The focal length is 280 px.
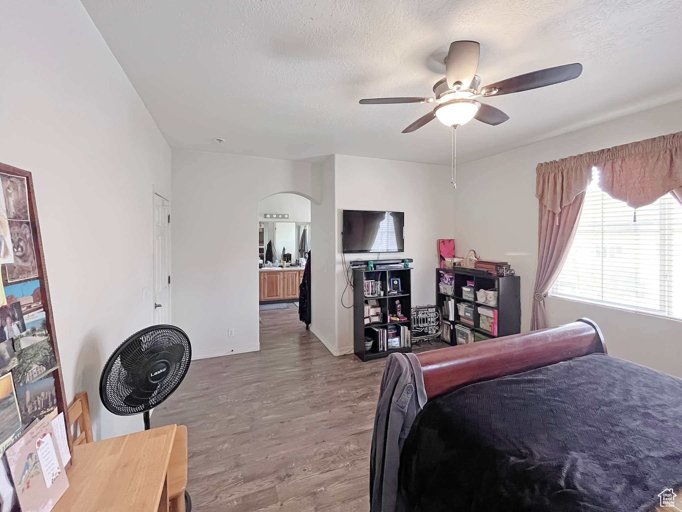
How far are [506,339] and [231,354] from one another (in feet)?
11.0

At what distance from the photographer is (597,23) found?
1.49m

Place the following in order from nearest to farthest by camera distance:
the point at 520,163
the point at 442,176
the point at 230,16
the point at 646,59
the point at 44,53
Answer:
the point at 44,53 → the point at 230,16 → the point at 646,59 → the point at 520,163 → the point at 442,176

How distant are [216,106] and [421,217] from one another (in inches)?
122

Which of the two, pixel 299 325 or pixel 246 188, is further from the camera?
pixel 299 325

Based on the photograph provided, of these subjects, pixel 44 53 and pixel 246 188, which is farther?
pixel 246 188

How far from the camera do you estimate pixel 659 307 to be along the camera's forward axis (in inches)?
95.4

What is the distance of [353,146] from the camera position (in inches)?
136

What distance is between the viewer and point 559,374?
1667mm

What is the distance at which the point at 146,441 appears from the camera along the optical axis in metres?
1.06

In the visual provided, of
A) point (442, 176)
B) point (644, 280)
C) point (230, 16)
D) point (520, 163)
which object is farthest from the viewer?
point (442, 176)

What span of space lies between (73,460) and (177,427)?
0.57m

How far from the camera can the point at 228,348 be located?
3.87m

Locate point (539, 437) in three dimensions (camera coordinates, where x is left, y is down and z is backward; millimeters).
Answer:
(-834, 761, -1190)

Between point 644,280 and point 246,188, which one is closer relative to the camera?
point 644,280

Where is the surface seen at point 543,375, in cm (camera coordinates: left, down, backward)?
(-118, 70, -165)

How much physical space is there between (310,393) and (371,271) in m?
1.61

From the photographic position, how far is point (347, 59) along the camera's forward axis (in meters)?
1.78

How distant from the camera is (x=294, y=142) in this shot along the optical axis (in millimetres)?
3297

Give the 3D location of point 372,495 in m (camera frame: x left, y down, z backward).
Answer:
(-0.16, 1.25, -1.48)

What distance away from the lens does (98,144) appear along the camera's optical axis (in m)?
1.46

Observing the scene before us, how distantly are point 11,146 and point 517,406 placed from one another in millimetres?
2204

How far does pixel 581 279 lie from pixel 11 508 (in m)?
4.06
